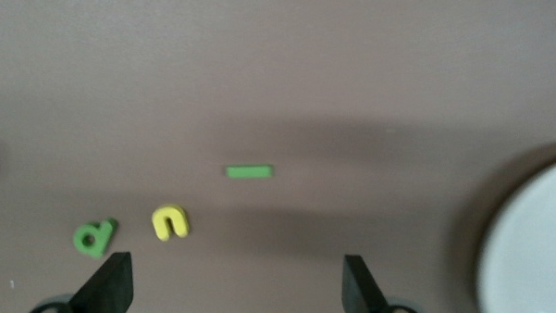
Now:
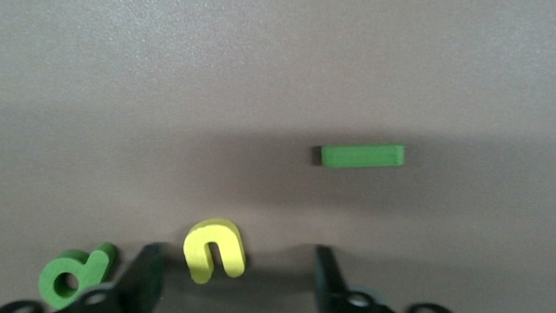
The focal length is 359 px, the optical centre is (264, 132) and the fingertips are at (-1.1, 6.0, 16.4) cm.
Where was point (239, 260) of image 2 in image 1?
[184, 229]
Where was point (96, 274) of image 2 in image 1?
[105, 234]
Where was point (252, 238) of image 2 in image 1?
[191, 214]
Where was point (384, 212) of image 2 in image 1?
[263, 202]
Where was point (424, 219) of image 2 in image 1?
[285, 206]
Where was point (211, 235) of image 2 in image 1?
[167, 213]
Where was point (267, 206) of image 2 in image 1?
[199, 196]
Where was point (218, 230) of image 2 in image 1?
[171, 210]
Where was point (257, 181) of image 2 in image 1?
[192, 183]
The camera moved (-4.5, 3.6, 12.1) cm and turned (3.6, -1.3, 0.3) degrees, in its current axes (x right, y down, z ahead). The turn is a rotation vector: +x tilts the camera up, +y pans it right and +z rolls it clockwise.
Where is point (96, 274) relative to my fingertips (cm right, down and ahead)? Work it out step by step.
Match in image 1: (105, 234)
Lens distortion: small
Corrected for the turn = (105, 234) rotated by (-3.6, 1.3, -0.3) degrees = (112, 259)
Disparity in x = 112 - 96 = 16 px
Pixels from centre = 112 - 264 = -152 px
Depth = (focal length * move right - pixels from centre * move ahead) / disparity = (359 * (-4.5) - (-152) * 12.1) / 16 = (-1615.5 - (-1839.2)) / 16 = 223.7 / 16 = 14.0 cm
Right of the camera = (x - centre x) * depth / focal length = (96 - 264) * 14.0 / 359 = -6.6 cm
Down from the camera = (y - centre y) * depth / focal length = (274 - 132) * 14.0 / 359 = 5.5 cm
From the fingertips = (right, down, depth) - fingertips = (-6.6, 5.5, 14.0) - (-1.1, 6.0, 16.4) = (-5.5, -0.5, -2.4) cm
Between the fingers? no
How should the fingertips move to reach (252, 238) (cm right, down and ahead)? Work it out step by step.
Match in image 1: (191, 214)
Lens distortion: small
Corrected for the turn = (191, 214) rotated by (-3.6, 1.3, -0.3) degrees = (199, 238)
Disparity in x = 199 - 252 = -53 px
Pixels from centre = 199 - 264 = -65 px
Depth = (focal length * move right - pixels from centre * move ahead) / disparity = (359 * (-4.5) - (-65) * 12.1) / (-53) = (-1615.5 - (-786.5)) / (-53) = -829 / (-53) = 15.6 cm
Right of the camera = (x - centre x) * depth / focal length = (252 - 264) * 15.6 / 359 = -0.5 cm
Down from the camera = (y - centre y) * depth / focal length = (238 - 132) * 15.6 / 359 = 4.6 cm
From the fingertips = (right, down, depth) - fingertips = (-0.5, 4.6, 15.6) - (-1.1, 6.0, 16.4) = (0.6, -1.4, -0.8) cm
Between the fingers? maybe
